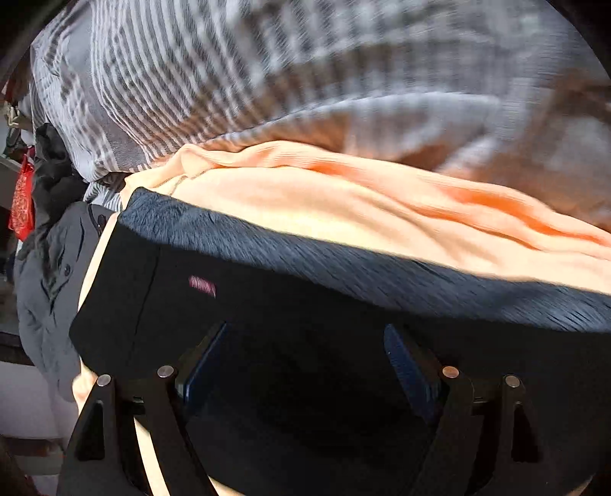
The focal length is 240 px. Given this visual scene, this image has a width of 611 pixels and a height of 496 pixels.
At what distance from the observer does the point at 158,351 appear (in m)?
0.128

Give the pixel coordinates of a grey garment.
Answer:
(45, 289)

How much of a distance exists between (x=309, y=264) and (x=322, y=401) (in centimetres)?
7.8

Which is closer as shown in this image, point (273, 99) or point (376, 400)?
point (376, 400)

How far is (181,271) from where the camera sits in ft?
0.507

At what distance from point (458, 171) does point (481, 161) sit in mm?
17

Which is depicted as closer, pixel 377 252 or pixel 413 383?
pixel 413 383

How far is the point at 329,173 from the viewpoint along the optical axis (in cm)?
14.0

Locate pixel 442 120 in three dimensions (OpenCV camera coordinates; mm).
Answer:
(77, -77, 98)

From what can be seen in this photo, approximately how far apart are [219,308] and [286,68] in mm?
163

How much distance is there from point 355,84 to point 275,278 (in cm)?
13.1

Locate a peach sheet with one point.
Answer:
(344, 205)

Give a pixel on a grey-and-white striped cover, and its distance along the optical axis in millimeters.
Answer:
[160,88], 141 millimeters

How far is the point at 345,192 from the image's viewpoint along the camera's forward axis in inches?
5.22

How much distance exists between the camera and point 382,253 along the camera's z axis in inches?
5.03

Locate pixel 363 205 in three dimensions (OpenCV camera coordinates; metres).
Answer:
(0.033, -0.029, 0.130)

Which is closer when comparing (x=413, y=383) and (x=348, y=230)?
(x=413, y=383)

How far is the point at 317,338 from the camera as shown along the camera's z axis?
118 millimetres

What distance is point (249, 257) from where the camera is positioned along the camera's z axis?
147 millimetres

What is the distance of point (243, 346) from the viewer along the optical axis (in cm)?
12.2
